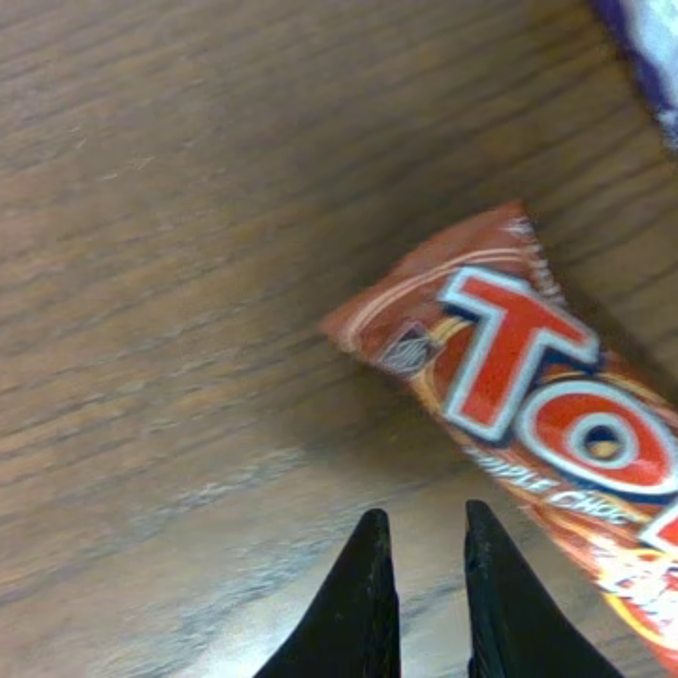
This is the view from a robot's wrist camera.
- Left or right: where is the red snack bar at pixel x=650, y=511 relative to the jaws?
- right
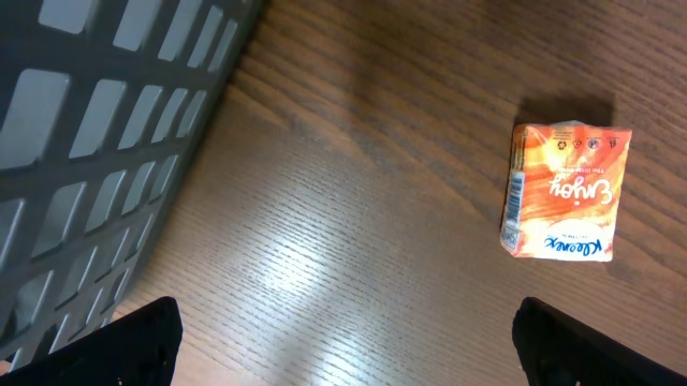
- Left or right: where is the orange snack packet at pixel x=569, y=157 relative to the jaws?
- right
